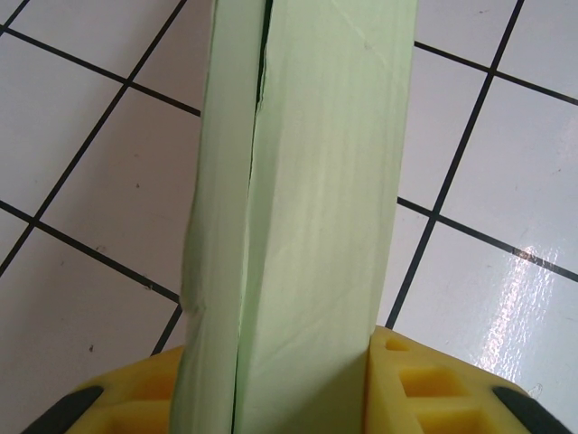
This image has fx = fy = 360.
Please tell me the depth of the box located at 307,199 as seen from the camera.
The box located at 307,199 sits about 75 millimeters away.
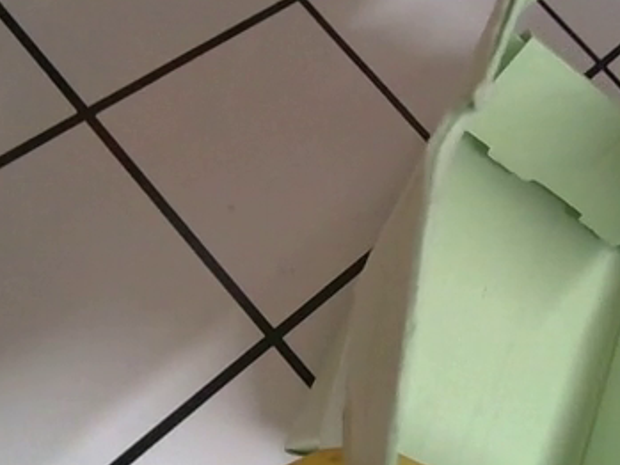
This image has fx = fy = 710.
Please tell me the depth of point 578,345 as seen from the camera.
Point 578,345 sits about 251 millimeters away.
